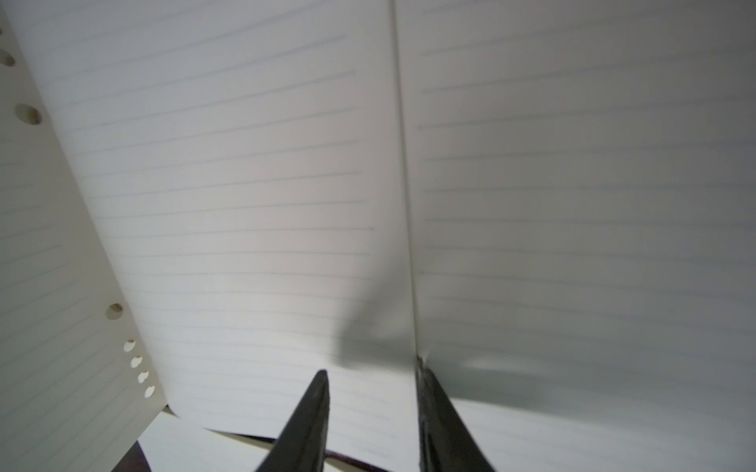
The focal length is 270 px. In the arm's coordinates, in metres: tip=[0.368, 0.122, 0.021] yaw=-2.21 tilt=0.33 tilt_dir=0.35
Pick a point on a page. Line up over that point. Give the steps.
Page: pixel (581, 118)
Where the gripper would land: (377, 372)
Error right in the image ~ 0.046 m
Error up in the image ~ 0.082 m
Image right, in the arm's axes = (cos(yaw), sin(yaw)) = (cos(-2.21), sin(-2.21)) = (-0.597, -0.803)
Image up, in the arm's axes = (-sin(yaw), cos(yaw)) = (0.803, -0.597)
Move = error right * image right + error up * image up = 0.046 * (-0.597, -0.803) + 0.082 * (0.803, -0.597) = (0.038, -0.086) m
Target = tip + move = (0.368, 0.122) + (0.038, -0.086) = (0.406, 0.036) m
Length of the move = sqrt(0.038**2 + (-0.086)**2) = 0.094 m
Lined up to begin with (within 0.02 m)? 0.094 >= 0.02, so no
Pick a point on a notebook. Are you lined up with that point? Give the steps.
Notebook: pixel (300, 187)
Where the gripper would land: (377, 372)
Error right in the image ~ -0.026 m
Error up in the image ~ 0.065 m
Image right, in the arm's axes = (cos(yaw), sin(yaw)) = (cos(-2.21), sin(-2.21)) = (-0.597, -0.803)
Image up, in the arm's axes = (-sin(yaw), cos(yaw)) = (0.803, -0.597)
Move = error right * image right + error up * image up = -0.026 * (-0.597, -0.803) + 0.065 * (0.803, -0.597) = (0.068, -0.018) m
Target = tip + move = (0.368, 0.122) + (0.068, -0.018) = (0.436, 0.104) m
Length of the move = sqrt(0.068**2 + (-0.018)**2) = 0.070 m
Lined up (within 0.02 m)? 0.070 >= 0.02, so no
